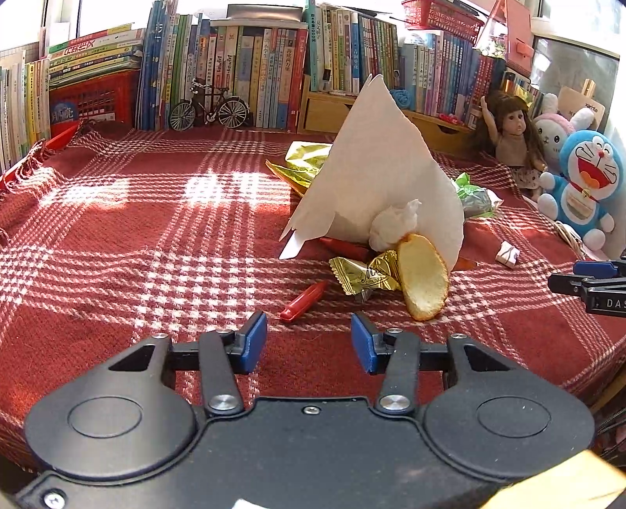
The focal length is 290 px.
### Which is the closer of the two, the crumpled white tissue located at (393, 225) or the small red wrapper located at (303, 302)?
the small red wrapper

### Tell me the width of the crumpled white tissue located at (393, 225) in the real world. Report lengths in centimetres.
roughly 2.9 cm

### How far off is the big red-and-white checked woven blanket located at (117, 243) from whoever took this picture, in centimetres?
roughly 22.3 cm

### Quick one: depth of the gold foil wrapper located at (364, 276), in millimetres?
roughly 215 mm

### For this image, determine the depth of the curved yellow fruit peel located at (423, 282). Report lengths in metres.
roughly 0.227 m

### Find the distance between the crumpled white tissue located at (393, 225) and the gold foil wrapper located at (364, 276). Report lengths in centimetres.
roughly 5.4 cm

